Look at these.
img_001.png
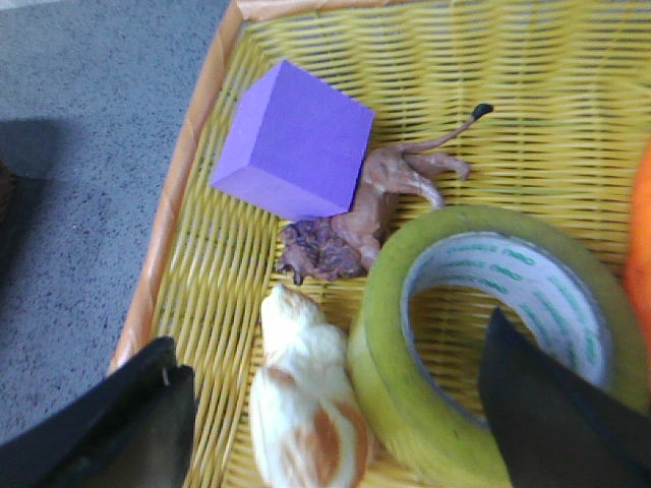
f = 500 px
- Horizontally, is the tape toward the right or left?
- right
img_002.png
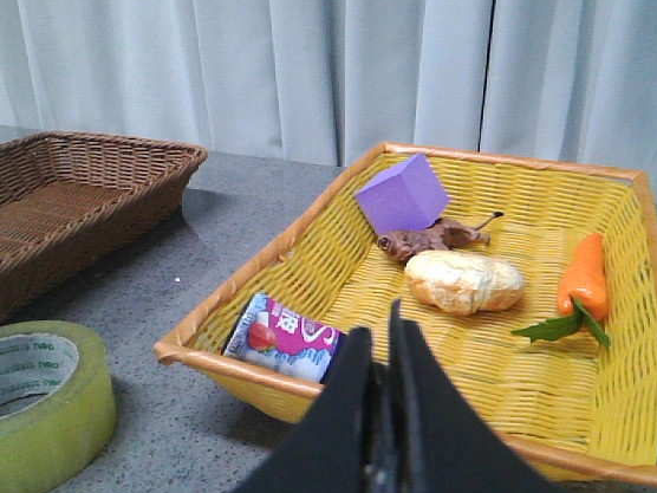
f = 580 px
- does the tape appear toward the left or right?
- left
